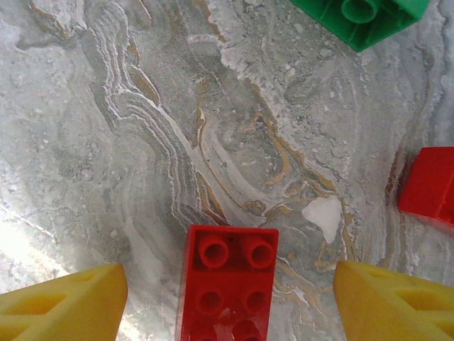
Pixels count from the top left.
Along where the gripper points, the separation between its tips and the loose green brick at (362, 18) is 2.0 in.
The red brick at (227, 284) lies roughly 0.2 in from the fingertips.
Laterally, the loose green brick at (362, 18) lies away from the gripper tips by 2.0 in to the right.
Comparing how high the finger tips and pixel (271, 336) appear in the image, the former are higher.
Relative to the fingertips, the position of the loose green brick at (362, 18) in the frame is higher.
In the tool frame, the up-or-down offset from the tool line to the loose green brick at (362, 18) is 3.1 in up.
